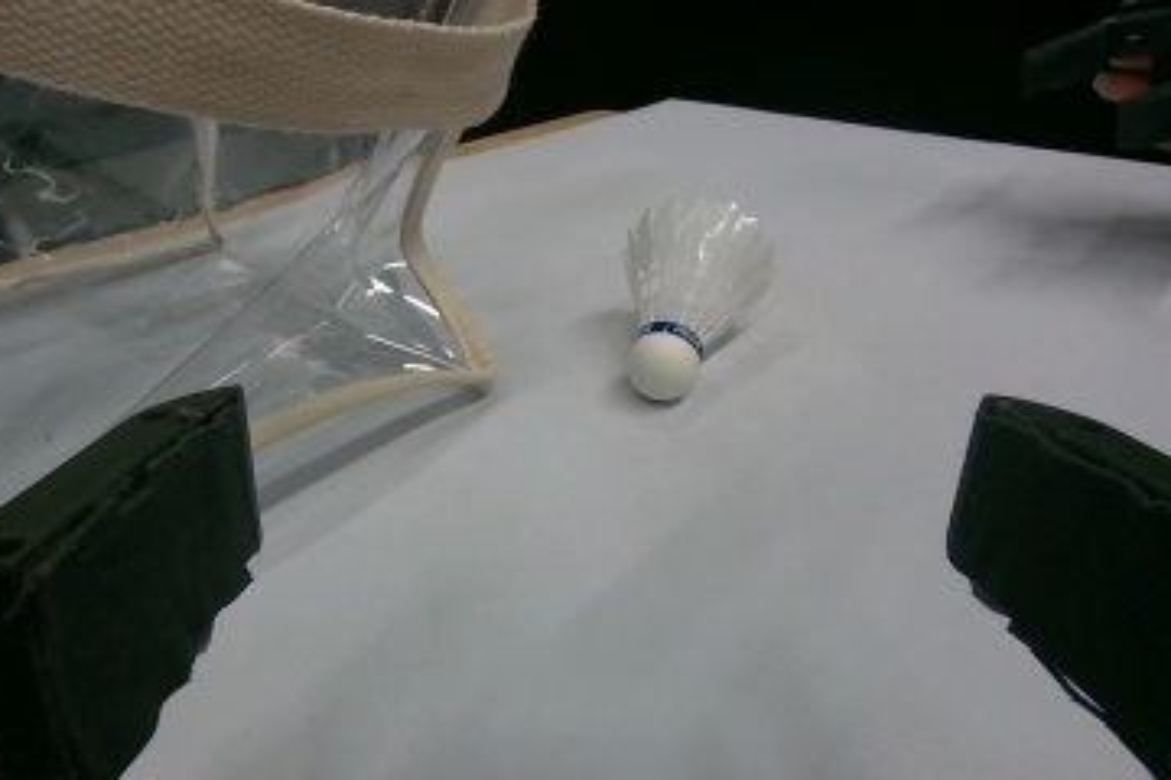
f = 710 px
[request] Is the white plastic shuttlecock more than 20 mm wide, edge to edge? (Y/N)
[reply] Y
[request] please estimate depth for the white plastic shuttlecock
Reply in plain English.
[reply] I'd say 271 mm.
